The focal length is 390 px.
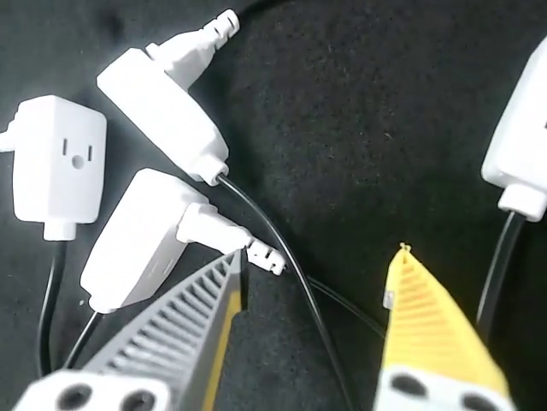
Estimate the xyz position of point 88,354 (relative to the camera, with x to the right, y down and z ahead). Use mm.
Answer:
(-73, 64, 162)

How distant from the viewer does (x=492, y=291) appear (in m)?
0.11

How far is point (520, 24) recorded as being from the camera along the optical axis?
5.22 inches

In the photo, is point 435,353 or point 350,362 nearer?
point 435,353

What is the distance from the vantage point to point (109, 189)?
0.17m

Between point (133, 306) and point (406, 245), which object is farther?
point (133, 306)

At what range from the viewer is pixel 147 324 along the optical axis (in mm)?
92

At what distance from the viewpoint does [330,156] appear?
0.473ft

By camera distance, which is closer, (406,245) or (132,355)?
(132,355)

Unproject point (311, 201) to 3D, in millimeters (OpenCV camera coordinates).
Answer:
(18, 0, 144)

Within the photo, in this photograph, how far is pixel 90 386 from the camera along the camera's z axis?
0.233 ft

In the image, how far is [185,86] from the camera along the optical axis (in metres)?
0.15

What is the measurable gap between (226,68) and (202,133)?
41 millimetres

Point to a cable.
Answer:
(295, 274)

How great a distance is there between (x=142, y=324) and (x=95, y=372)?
0.61 inches

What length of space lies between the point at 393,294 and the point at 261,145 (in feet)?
0.25

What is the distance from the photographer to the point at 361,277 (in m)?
0.14

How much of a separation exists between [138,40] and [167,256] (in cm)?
10.0
